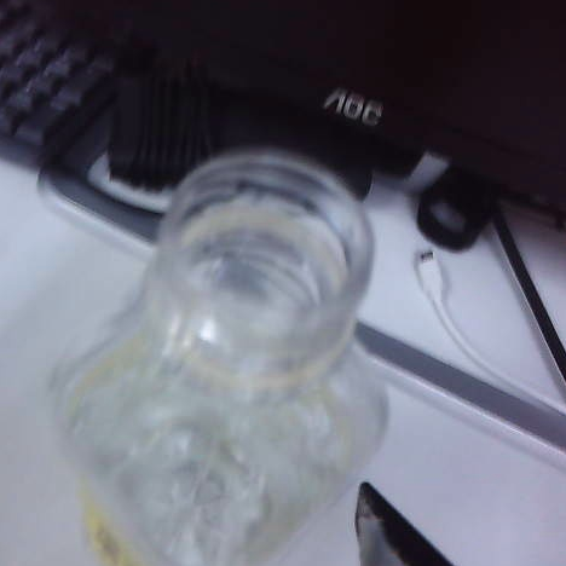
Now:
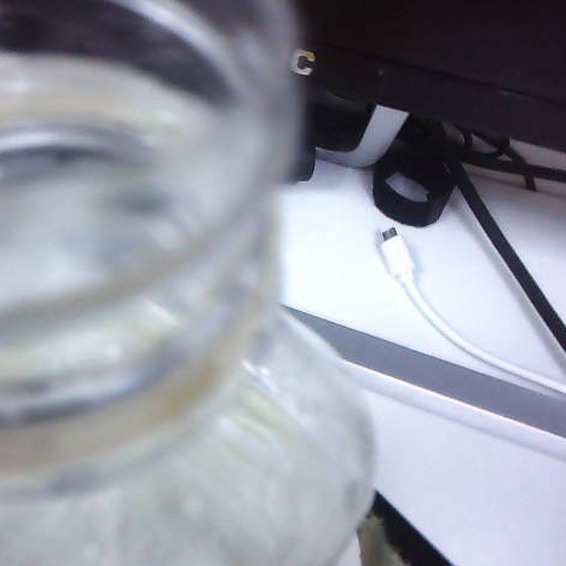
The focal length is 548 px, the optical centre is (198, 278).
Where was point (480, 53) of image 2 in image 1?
[517, 130]
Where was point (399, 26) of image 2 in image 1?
[454, 100]
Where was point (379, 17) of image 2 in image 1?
[438, 92]
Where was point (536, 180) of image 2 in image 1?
[565, 222]
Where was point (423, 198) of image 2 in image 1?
[460, 229]
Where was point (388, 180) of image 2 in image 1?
[432, 208]
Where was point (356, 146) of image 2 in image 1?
[408, 175]
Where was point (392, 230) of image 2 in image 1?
[429, 253]
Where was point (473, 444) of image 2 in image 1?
[471, 437]
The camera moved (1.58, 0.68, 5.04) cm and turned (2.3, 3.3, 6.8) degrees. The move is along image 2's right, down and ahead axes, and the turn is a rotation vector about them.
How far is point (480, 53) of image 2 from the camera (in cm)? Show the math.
Match in image 1: (517, 130)
Lens distortion: small
Without the rotation = (517, 130) rotated by (-2.3, -3.3, -6.8) degrees = (456, 124)
Parallax in y = 124 - 53 = 71 px
Pixels from centre = 124 - 278 = -154 px
Depth = (focal length × move down - pixels from centre × move ahead) / parallax = (548 × 0.68 - (-154) × 5.04) / 71 = (372.64 - (-776.16)) / 71 = 1148.8 / 71 = 16.2 cm
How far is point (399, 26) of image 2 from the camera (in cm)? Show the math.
Match in image 1: (454, 100)
Lens distortion: small
Without the rotation = (454, 100) rotated by (-2.3, -3.3, -6.8) degrees = (393, 102)
Parallax in y = 102 - 26 = 76 px
Pixels from centre = 102 - 278 = -176 px
Depth = (focal length × move down - pixels from centre × move ahead) / parallax = (548 × 0.68 - (-176) × 5.04) / 76 = (372.64 - (-887.04)) / 76 = 1259.68 / 76 = 16.6 cm
